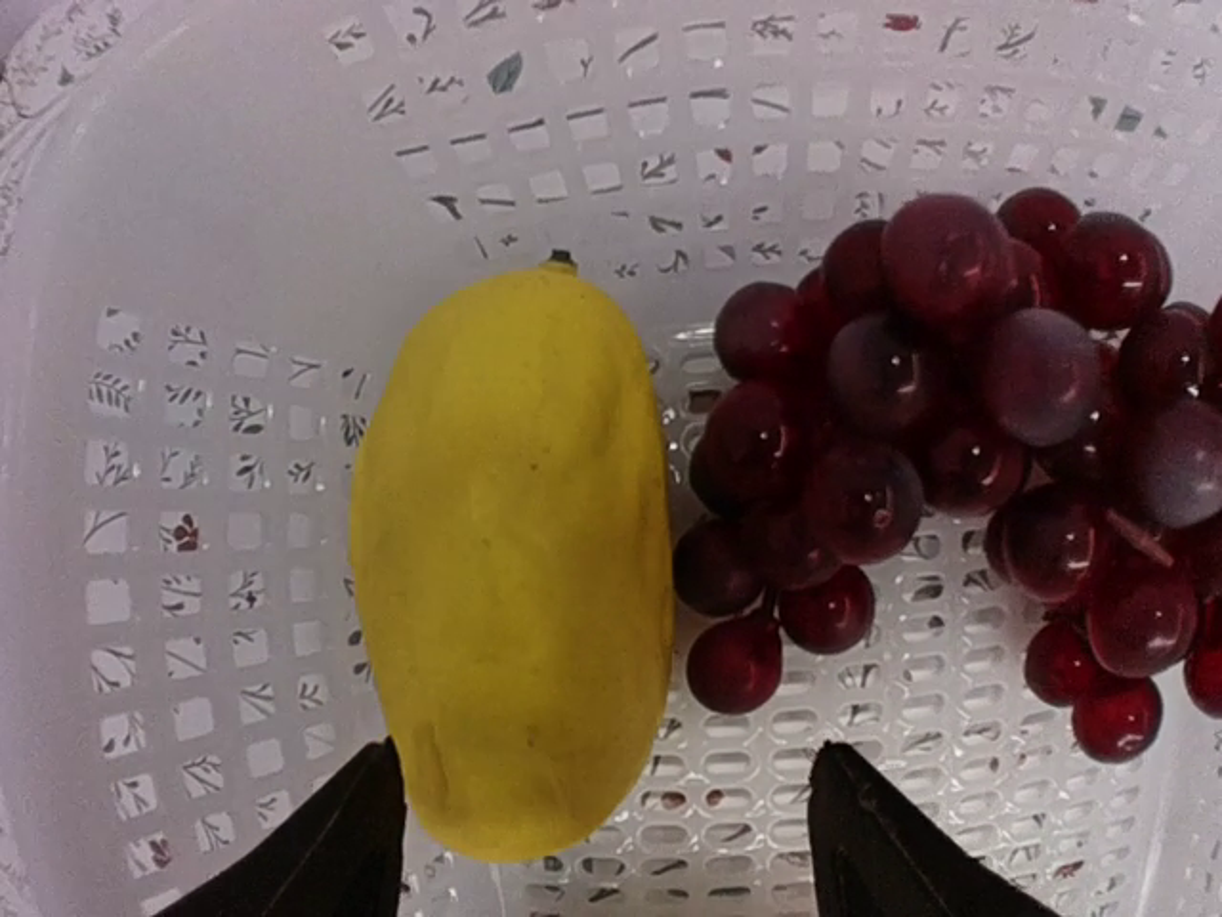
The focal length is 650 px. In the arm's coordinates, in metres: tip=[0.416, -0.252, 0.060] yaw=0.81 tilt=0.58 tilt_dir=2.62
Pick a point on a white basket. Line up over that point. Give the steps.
White basket: at (252, 186)
Going straight down, the gripper lands at: (616, 758)
Gap right in the image ~ -0.057 m
Gap up in the image ~ 0.096 m
Image right, in the arm's axes = (cos(yaw), sin(yaw)) = (cos(0.81), sin(0.81)) = (0.689, 0.724)
Image up, in the arm's axes = (-sin(yaw), cos(yaw)) = (-0.724, 0.689)
Move = gap right * image right + gap up * image up = -0.057 * (0.689, 0.724) + 0.096 * (-0.724, 0.689) = (-0.109, 0.025) m
New position = tip + move = (0.416, -0.252) + (-0.109, 0.025) = (0.307, -0.227) m
Length of the move = sqrt((-0.109)**2 + 0.025**2) = 0.112 m
Lined up before the move (within 0.02 m)? 0.112 >= 0.02, so no
